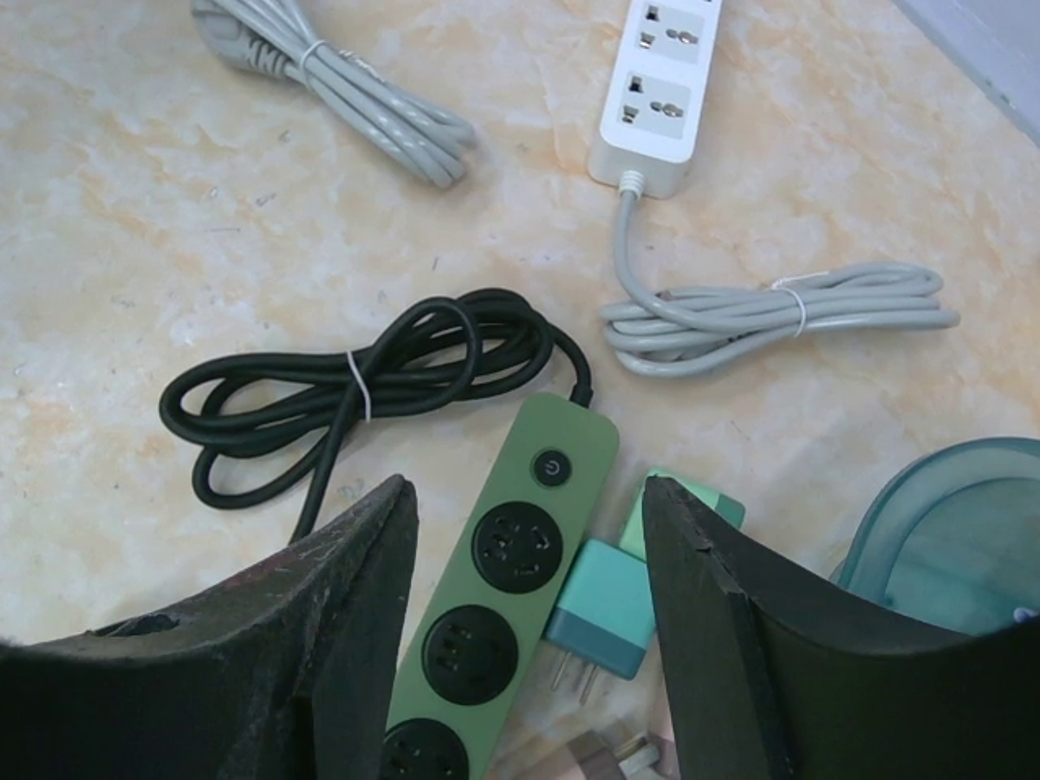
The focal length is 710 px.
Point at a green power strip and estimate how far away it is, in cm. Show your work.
Position in the image: (478, 634)
Edges: (443, 576), (546, 619)
Apparent span = sqrt((546 - 443)^2 + (619 - 576)^2) = 112 px
Physical span: about 4.4 cm
Depth = focal length * physical span / apparent span = 710 * 4.4 / 112 = 27.9 cm
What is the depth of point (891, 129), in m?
0.41
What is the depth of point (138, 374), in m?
0.32
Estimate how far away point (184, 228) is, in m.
0.34
